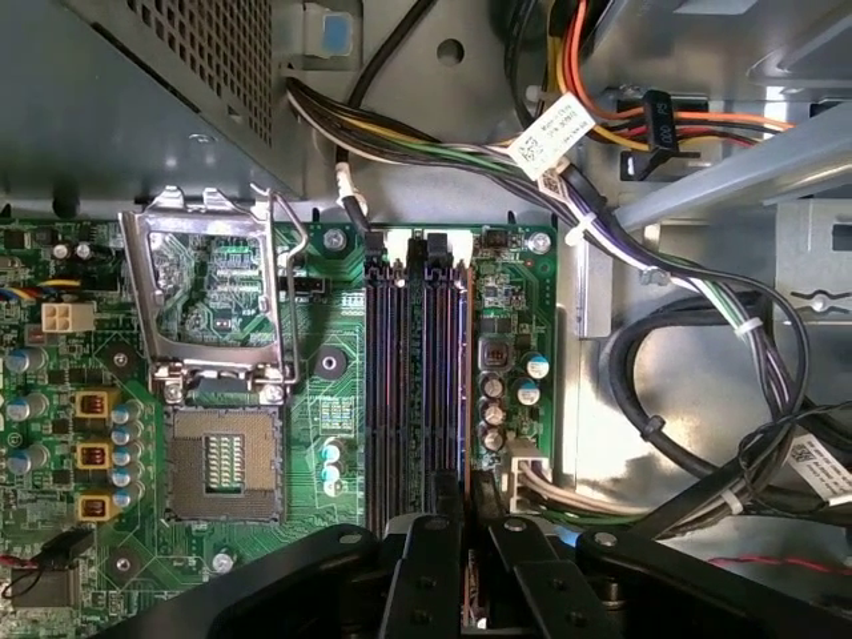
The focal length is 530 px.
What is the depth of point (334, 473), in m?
0.190
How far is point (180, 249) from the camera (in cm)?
18.4
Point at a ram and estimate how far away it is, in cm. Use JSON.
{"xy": [465, 360], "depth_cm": 17.3}
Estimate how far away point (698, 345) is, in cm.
20.4
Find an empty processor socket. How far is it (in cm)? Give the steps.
Pixel: (220, 459)
Edge pixels: (169, 463), (280, 463)
Size in the image = 280 − 169 = 111 px
Physical size ≈ 4.0 cm
Distance = focal length × physical size ÷ size in the image = 530 × 4.0 ÷ 111 = 19.1 cm
